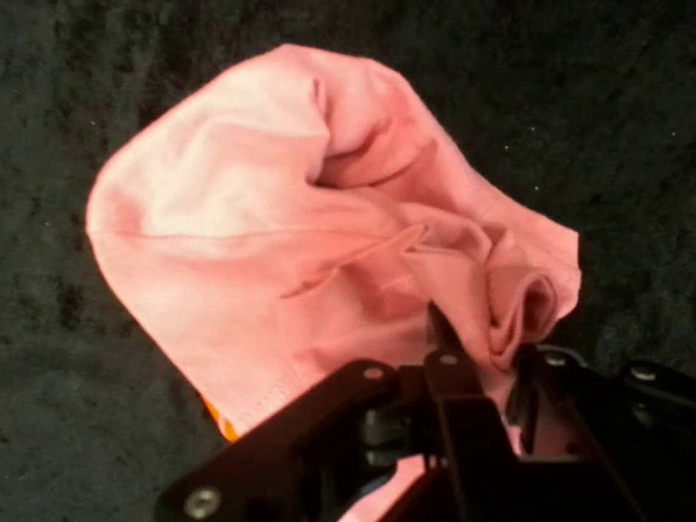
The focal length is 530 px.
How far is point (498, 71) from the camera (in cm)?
19.6
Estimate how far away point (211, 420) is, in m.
0.212
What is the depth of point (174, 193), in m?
0.162
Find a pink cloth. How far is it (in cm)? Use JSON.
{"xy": [296, 214], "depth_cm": 16.0}
